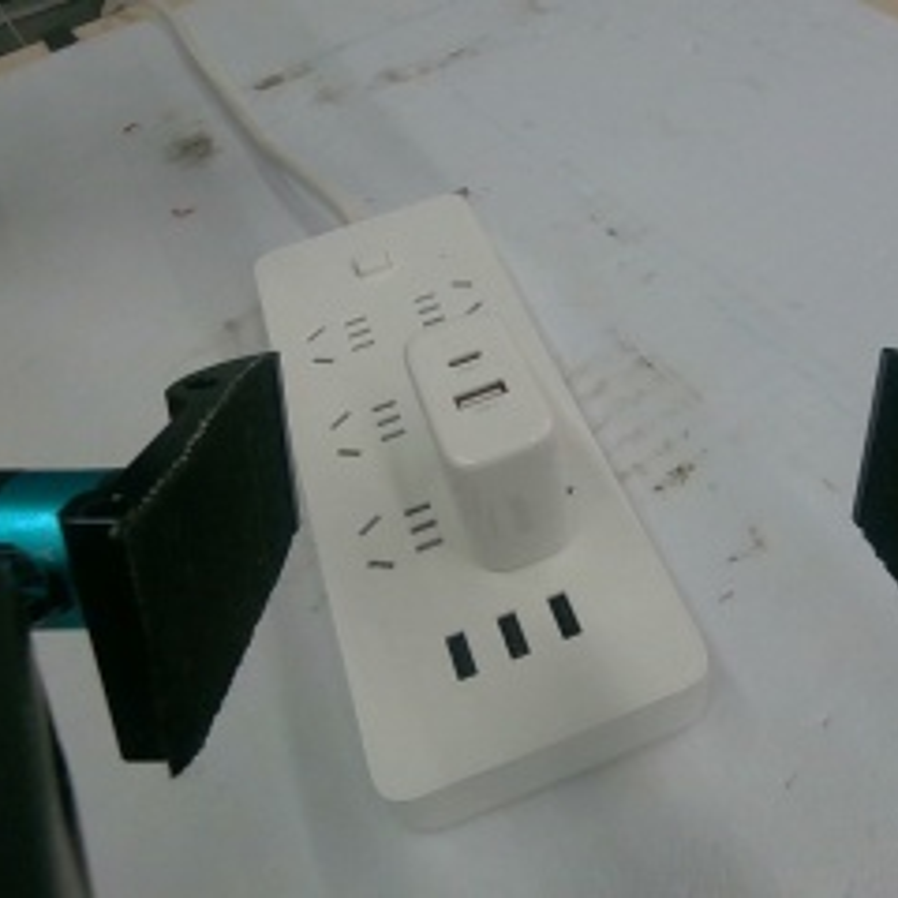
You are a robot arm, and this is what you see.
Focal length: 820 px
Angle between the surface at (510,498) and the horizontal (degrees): 87 degrees
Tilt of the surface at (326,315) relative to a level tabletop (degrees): 1 degree
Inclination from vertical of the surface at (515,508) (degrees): 4 degrees
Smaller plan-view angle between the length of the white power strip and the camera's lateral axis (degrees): 74 degrees
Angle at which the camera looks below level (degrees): 51 degrees
